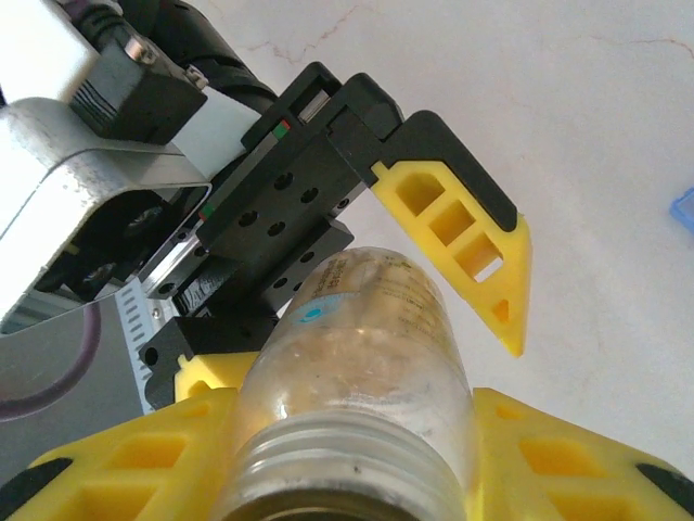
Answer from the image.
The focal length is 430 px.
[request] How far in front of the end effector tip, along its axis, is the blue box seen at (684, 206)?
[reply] Around 19.0 cm.
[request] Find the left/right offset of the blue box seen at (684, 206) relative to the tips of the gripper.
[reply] Right 21.4 cm.
